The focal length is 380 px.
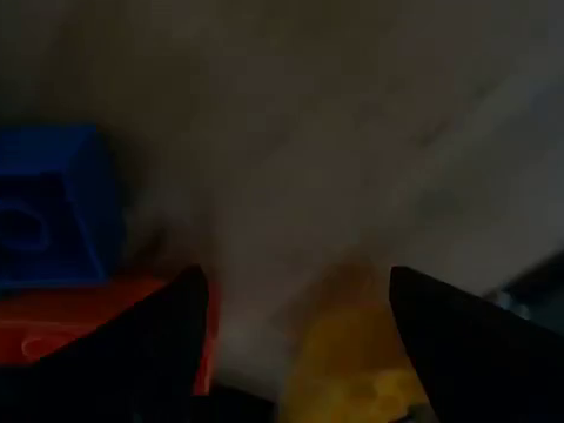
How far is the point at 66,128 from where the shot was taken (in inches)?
3.38

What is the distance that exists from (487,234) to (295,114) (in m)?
0.074

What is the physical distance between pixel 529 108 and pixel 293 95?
0.191 feet

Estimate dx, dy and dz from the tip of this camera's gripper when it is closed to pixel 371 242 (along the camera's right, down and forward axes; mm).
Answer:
(22, -10, 10)

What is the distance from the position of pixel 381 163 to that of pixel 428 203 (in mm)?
21

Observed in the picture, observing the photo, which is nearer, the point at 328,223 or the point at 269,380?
the point at 328,223

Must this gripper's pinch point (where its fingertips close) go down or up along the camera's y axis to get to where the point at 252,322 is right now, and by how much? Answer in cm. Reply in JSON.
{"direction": "down", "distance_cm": 2.1}

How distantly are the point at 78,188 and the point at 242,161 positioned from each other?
0.039 m

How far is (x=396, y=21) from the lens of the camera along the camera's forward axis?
0.080 m

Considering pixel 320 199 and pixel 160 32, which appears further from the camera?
pixel 320 199

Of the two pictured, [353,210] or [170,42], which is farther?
[353,210]

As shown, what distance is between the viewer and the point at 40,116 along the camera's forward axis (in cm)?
8.7

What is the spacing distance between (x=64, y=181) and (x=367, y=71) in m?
0.068

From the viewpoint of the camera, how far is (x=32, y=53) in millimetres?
78

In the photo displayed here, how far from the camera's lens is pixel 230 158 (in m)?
0.097

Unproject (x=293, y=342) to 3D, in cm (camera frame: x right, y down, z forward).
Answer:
(0.4, 5.2, 15.0)

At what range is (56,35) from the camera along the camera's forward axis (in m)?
0.077

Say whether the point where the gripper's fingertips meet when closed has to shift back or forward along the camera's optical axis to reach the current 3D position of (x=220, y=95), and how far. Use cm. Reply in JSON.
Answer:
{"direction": "back", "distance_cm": 2.3}

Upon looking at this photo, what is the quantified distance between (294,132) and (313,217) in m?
0.028

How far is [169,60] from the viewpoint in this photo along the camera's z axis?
8.1 cm

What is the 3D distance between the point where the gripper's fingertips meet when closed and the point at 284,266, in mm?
15

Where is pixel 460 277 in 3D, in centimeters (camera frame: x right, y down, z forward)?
(6.1, 2.3, 13.2)

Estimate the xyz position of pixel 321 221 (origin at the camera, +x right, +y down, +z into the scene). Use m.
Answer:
(0.011, 0.003, 0.112)

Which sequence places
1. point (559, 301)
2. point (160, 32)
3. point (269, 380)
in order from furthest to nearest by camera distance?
point (269, 380) > point (559, 301) > point (160, 32)

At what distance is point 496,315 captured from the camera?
7.4cm

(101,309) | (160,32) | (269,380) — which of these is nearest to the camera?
(160,32)

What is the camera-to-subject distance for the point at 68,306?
98mm
